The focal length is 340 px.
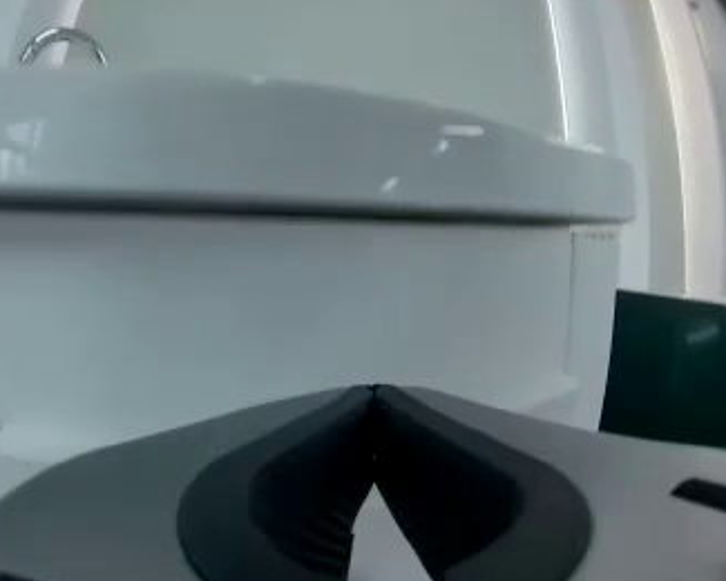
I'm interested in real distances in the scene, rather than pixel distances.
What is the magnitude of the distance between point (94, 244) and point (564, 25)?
59.73 inches

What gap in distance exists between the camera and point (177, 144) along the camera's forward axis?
9.8 centimetres

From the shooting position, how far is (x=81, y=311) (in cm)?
10.8

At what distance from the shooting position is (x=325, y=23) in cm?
68.6

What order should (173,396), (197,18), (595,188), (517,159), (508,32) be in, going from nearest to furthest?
1. (173,396)
2. (517,159)
3. (595,188)
4. (197,18)
5. (508,32)

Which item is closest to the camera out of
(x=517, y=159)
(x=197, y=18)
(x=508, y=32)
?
(x=517, y=159)

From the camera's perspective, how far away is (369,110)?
0.393 ft

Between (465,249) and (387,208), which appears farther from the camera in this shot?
(465,249)

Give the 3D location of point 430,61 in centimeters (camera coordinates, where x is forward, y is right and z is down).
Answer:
(78.9, 18.7, -63.1)

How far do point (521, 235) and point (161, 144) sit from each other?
169mm

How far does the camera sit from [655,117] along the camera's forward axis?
1.18 meters

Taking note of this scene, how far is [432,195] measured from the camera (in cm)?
13.5

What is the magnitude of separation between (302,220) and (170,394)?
0.285 feet

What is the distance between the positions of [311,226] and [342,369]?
0.06 meters

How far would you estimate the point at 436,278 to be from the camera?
0.15 m

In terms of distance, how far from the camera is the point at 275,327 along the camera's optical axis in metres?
0.13

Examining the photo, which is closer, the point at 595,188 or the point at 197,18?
the point at 595,188

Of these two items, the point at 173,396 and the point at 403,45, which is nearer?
the point at 173,396

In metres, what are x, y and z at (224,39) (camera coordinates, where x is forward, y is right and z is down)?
(0.625, -0.336, -0.578)

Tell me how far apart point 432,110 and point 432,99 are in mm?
824

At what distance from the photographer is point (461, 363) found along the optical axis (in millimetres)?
164

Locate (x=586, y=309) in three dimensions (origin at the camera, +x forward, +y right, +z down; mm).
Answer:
(190, 139, 16)

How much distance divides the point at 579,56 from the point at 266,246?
137.7 centimetres
